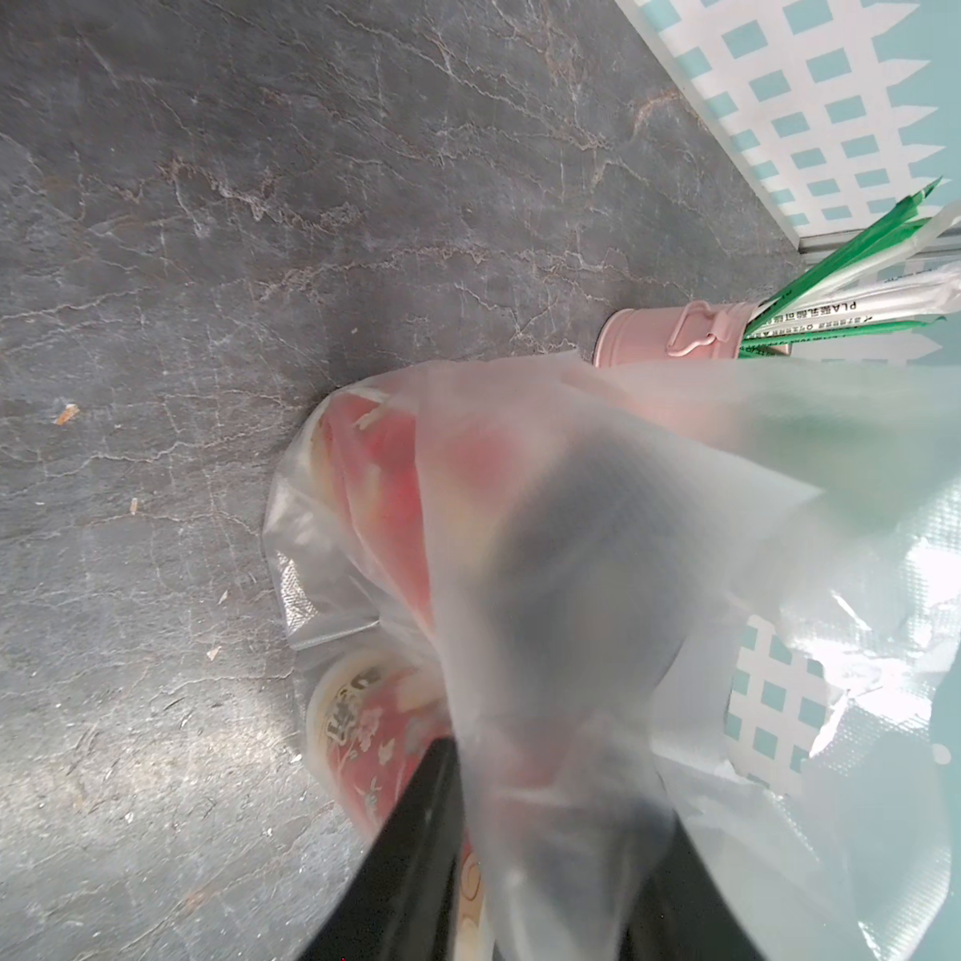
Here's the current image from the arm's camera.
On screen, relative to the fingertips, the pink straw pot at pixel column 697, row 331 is higher.
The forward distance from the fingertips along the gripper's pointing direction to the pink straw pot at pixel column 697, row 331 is 29.7 cm.
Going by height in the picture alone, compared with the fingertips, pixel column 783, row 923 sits lower.
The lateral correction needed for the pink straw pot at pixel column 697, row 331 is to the right.
